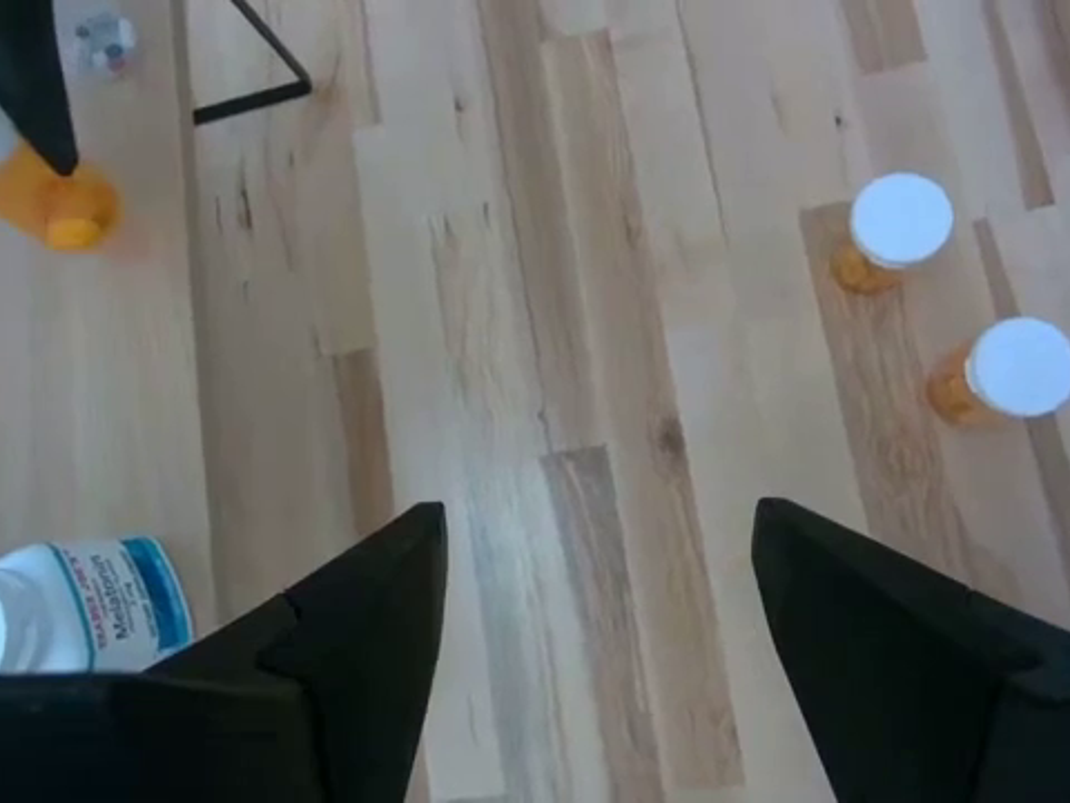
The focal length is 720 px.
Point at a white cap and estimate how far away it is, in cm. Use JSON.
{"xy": [1024, 366], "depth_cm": 32.2}
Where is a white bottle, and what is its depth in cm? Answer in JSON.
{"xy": [76, 605], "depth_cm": 23.5}
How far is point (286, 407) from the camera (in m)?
0.459
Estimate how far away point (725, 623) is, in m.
0.394
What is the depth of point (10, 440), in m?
0.318
